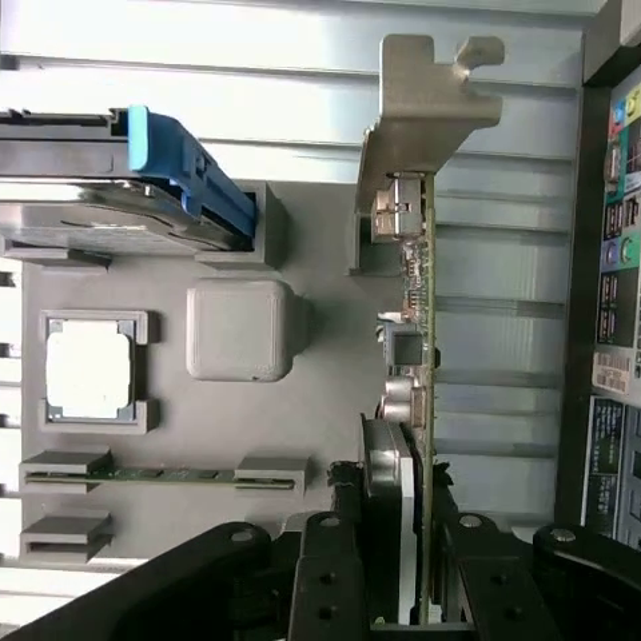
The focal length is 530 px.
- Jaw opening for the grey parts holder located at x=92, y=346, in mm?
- 47 millimeters
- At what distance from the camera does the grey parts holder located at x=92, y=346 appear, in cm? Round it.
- 27 centimeters
